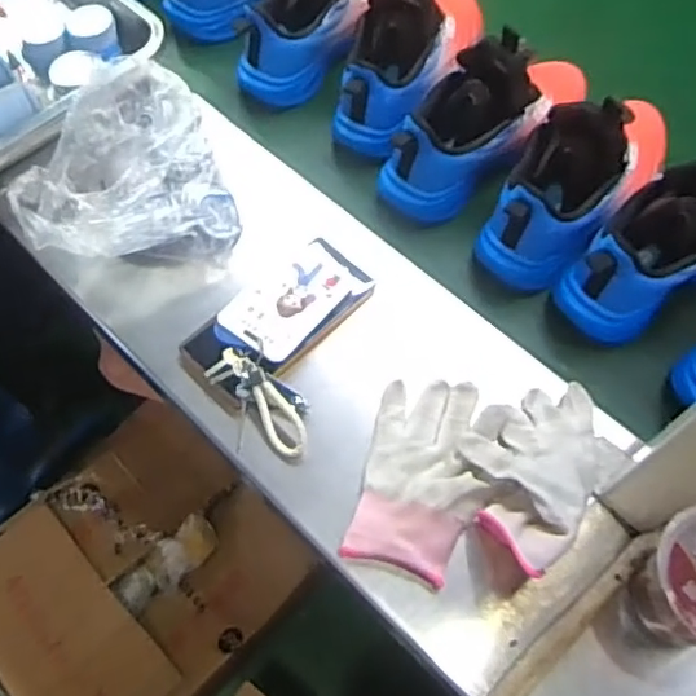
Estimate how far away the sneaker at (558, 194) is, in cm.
64.4
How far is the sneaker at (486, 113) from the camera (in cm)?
67.1
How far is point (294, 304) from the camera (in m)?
0.605
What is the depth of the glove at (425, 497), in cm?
54.8
